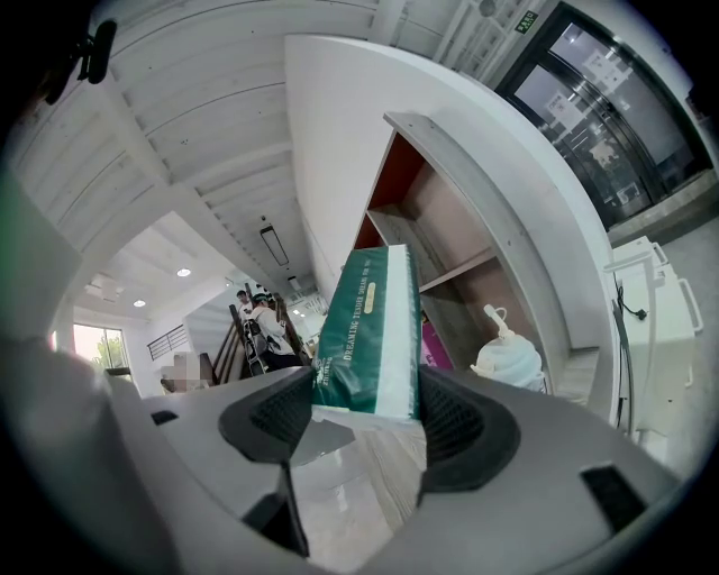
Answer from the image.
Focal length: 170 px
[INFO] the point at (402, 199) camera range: 0.49 m
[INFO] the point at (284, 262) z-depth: 3.12 m
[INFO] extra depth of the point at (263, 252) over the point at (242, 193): 1.30 m
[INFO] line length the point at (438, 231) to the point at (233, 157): 1.84 m
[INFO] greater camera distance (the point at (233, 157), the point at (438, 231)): the point at (233, 157)
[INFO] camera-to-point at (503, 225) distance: 0.21 m
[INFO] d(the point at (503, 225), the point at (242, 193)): 2.48 m
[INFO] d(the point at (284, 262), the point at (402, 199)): 3.12 m
